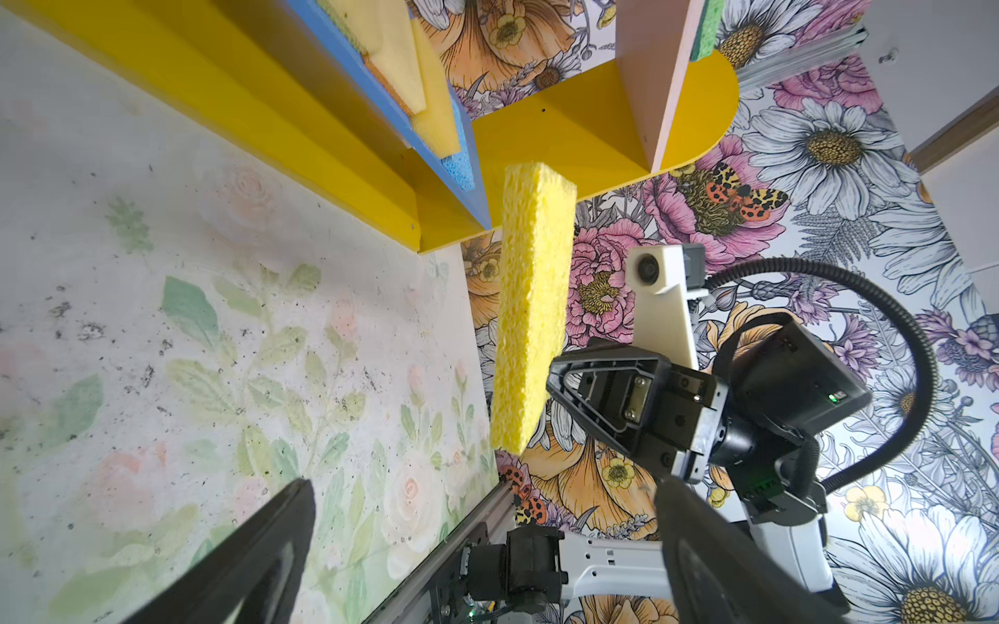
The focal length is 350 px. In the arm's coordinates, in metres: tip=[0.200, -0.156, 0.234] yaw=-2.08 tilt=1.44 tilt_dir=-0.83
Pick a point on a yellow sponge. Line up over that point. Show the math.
Yellow sponge: at (539, 193)
Where the gripper would land: (2, 568)
Gap right in the image ≈ -0.017 m, ignoring height (the point only appears right of the landing spot because of the viewpoint)
Gap up in the image ≈ 0.099 m
Image right, in the arm's axes = (cos(yaw), sin(yaw)) = (cos(-2.08), sin(-2.08)) = (-0.487, -0.873)
Image up, in the arm's axes = (-sin(yaw), cos(yaw)) = (0.873, -0.487)
Move = gap right * image right + gap up * image up = -0.017 * (-0.487, -0.873) + 0.099 * (0.873, -0.487) = (0.095, -0.033) m
Goal = tip + move = (0.200, -0.156) + (0.095, -0.033) = (0.295, -0.189) m
Length of the move = sqrt(0.095^2 + (-0.033)^2) = 0.101 m
Already lined up (within 0.02 m)? 0.101 >= 0.02, so no
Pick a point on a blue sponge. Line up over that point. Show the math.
Blue sponge: at (456, 163)
Where the gripper would land: (2, 568)
Gap right in the image ≈ 0.078 m
Gap up in the image ≈ 0.373 m
Image right, in the arm's axes = (cos(yaw), sin(yaw)) = (cos(-2.08), sin(-2.08)) = (-0.487, -0.873)
Image up, in the arm's axes = (-sin(yaw), cos(yaw)) = (0.873, -0.487)
Move = gap right * image right + gap up * image up = 0.078 * (-0.487, -0.873) + 0.373 * (0.873, -0.487) = (0.288, -0.250) m
Goal = tip + move = (0.200, -0.156) + (0.288, -0.250) = (0.488, -0.406) m
Length of the move = sqrt(0.288^2 + (-0.250)^2) = 0.381 m
Already lined up (within 0.02 m)? 0.381 >= 0.02, so no
